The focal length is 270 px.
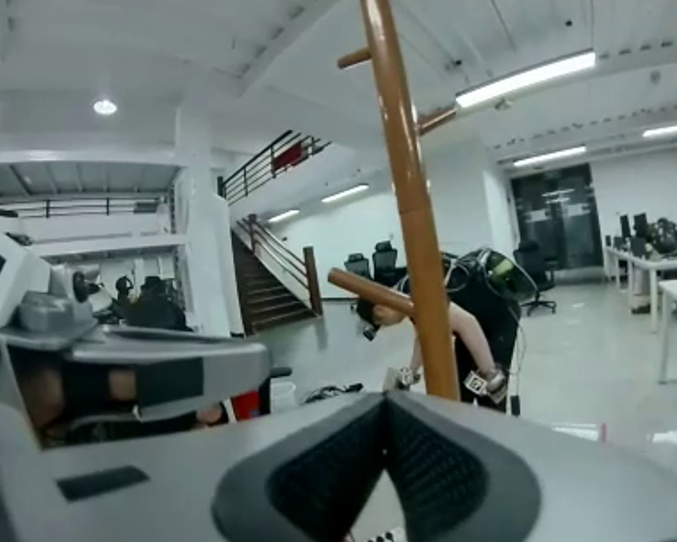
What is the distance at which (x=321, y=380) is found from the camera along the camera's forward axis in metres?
2.514

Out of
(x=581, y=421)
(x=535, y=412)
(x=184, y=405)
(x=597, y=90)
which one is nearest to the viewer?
(x=184, y=405)

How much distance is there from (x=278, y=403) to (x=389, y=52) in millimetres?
2298

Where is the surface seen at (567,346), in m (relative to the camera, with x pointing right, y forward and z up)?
(2.258, 2.060, -0.809)

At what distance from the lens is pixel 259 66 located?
1724 mm

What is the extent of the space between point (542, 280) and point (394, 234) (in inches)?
99.64

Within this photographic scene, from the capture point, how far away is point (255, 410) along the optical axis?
58.58 inches

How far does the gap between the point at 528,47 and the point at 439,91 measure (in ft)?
3.273

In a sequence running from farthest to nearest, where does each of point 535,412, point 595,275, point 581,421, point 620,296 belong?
1. point 595,275
2. point 620,296
3. point 535,412
4. point 581,421

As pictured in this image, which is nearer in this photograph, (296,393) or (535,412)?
(535,412)

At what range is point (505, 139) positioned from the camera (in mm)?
3471

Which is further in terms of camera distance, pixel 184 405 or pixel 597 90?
pixel 597 90

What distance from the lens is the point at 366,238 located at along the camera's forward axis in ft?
15.355

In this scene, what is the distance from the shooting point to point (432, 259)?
21.5 centimetres

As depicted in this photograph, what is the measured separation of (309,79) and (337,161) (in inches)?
81.16

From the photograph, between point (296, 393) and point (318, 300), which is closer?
point (296, 393)

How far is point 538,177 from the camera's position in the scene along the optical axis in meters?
3.854

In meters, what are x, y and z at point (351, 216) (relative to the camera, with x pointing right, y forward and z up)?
(0.229, 4.811, 0.984)

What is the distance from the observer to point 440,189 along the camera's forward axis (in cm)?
397.4

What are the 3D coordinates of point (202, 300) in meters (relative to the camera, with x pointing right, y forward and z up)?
(-0.903, 1.736, -0.196)

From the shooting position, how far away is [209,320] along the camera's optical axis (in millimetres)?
1748

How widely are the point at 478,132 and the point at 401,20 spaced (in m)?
2.461

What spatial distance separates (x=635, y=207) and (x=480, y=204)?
3.010 metres
